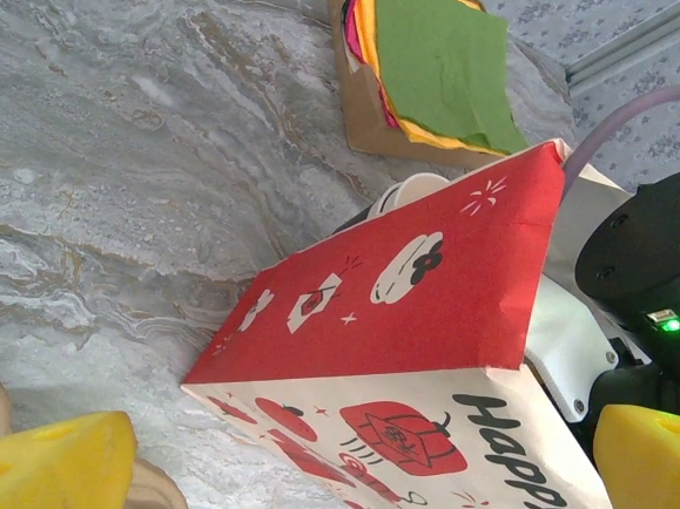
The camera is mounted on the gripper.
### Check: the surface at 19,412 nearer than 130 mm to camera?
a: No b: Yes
a

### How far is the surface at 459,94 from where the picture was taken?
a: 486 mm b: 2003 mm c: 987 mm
a

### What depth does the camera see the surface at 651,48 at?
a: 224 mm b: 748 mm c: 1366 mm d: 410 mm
b

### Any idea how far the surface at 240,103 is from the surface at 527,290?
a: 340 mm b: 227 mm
a

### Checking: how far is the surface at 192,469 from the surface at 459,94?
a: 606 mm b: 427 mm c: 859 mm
b

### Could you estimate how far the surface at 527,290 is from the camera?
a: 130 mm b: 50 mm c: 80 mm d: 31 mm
a

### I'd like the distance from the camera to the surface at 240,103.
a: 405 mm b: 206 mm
a

